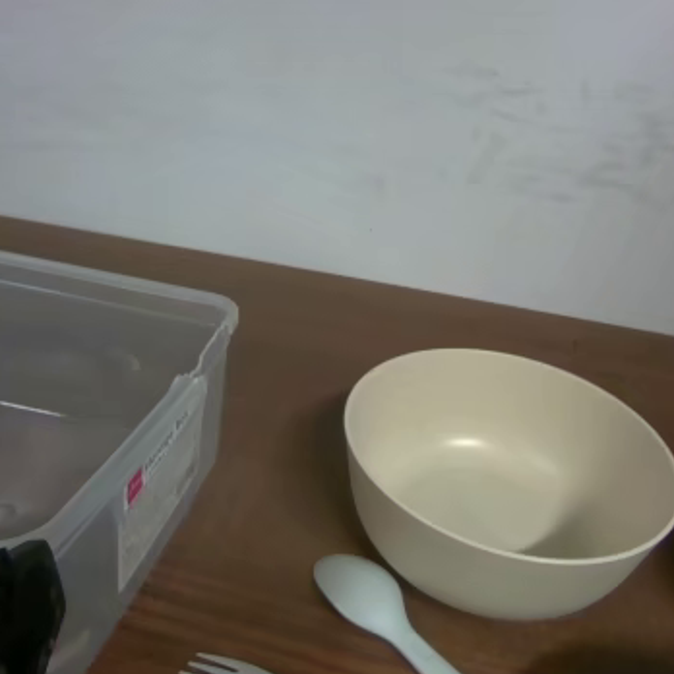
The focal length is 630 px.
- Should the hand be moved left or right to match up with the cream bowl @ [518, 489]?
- Right
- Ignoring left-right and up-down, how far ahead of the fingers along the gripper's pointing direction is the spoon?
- Around 5.8 in
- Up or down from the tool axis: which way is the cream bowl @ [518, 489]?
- Down
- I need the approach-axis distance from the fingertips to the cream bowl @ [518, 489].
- Around 9.3 in
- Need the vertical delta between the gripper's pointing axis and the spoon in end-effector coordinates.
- Down by 6.1 in
